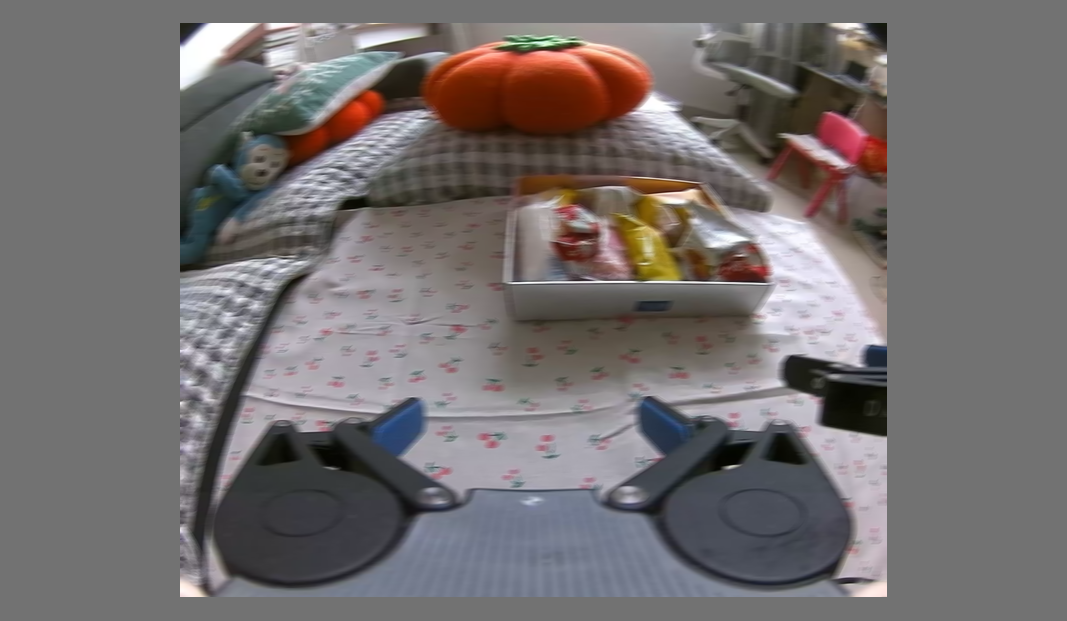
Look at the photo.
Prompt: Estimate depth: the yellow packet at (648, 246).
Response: 10.6 in.

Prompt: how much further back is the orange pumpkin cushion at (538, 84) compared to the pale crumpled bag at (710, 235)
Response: 2.2 in.

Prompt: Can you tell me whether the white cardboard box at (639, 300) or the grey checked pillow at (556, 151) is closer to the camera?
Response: The white cardboard box.

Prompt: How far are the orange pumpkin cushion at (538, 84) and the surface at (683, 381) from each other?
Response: 14.9 in.

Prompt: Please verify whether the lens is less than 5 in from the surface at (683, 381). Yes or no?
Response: No.

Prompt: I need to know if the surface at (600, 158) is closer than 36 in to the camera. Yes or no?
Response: Yes.

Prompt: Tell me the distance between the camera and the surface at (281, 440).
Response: 2.8 in.

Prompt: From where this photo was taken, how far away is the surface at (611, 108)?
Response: 15.1 in.

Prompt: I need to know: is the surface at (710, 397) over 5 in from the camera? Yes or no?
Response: Yes.

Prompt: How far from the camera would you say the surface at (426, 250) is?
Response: 14.9 in.

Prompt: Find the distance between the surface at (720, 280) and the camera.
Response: 11.5 in.

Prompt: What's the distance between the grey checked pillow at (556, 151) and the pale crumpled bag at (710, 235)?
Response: 9.7 in.

